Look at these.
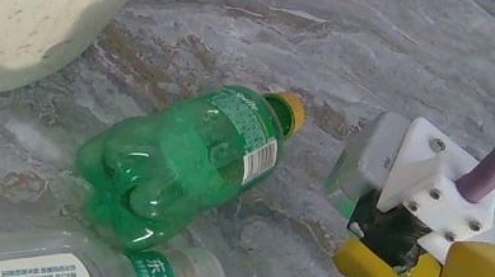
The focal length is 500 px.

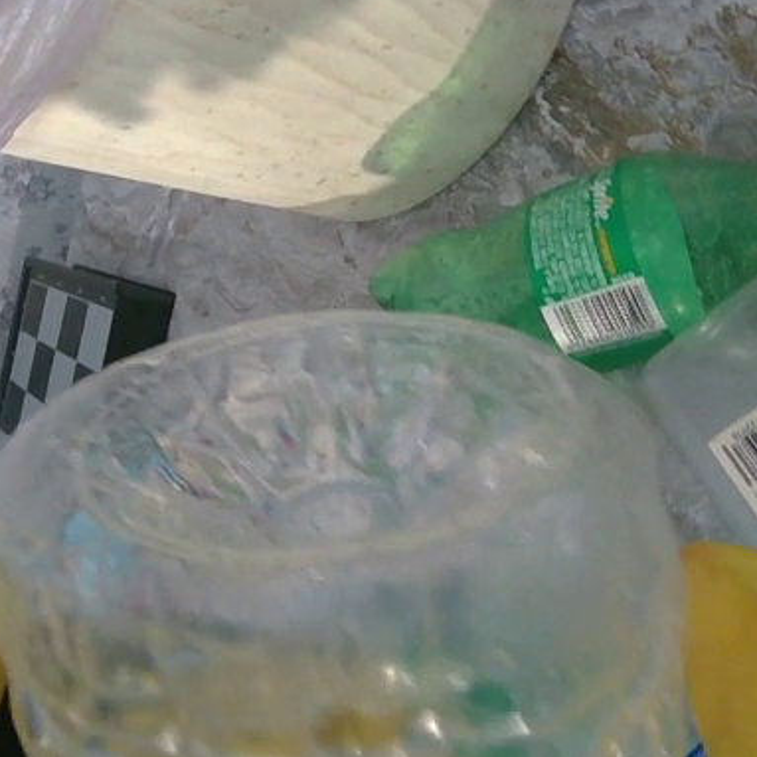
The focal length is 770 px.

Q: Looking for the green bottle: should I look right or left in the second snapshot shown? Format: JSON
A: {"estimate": "right"}
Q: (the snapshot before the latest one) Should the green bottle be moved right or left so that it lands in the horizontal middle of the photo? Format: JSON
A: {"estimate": "right"}
